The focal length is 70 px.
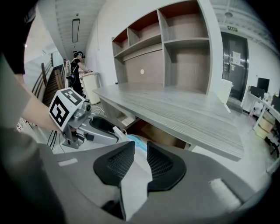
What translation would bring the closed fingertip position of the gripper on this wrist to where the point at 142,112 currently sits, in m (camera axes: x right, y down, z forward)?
(0.012, -0.047, 0.046)

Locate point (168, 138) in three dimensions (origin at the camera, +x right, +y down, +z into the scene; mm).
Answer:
(98, 103, 216)

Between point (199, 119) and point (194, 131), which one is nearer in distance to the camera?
point (194, 131)

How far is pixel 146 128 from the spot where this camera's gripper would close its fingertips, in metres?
0.169

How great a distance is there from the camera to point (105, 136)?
13.8cm

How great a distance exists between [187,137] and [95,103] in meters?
1.792

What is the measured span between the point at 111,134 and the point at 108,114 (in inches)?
28.35

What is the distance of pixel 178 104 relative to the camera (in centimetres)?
17.3

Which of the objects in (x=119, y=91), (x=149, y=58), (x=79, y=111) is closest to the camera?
(x=79, y=111)

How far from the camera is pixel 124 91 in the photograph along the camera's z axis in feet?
1.181

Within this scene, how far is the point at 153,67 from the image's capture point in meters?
0.507

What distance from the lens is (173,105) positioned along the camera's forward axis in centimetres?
17.1

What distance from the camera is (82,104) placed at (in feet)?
0.473

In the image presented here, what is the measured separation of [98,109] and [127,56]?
3.467 ft

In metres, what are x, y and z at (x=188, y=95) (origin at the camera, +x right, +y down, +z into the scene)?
(0.192, -0.056, 0.229)

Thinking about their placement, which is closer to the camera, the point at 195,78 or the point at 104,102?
the point at 195,78

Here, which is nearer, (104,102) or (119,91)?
(119,91)

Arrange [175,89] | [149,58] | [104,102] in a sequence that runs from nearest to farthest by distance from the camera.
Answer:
[175,89] < [149,58] < [104,102]

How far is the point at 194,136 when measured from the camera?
0.262 feet

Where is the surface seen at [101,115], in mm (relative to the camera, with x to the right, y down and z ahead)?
(-136, 20, 208)

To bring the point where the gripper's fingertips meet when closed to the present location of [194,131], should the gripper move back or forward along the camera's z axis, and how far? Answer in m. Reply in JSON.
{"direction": "back", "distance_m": 0.020}

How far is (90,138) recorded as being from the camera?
0.410ft

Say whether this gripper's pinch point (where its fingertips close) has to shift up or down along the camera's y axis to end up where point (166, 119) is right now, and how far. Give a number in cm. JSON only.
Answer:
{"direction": "up", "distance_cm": 3.3}

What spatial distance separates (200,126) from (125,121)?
0.768m

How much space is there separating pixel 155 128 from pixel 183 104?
0.146 metres

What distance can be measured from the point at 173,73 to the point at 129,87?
13.33 inches

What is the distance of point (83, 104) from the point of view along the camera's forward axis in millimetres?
146
